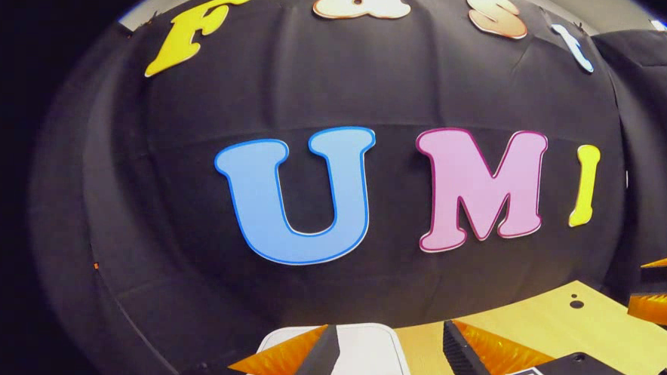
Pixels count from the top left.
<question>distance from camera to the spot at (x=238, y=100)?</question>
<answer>Depth: 48.4 centimetres.</answer>
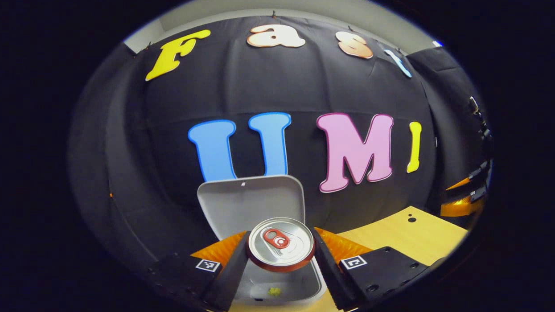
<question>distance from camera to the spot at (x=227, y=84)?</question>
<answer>Depth: 40.6 centimetres.</answer>
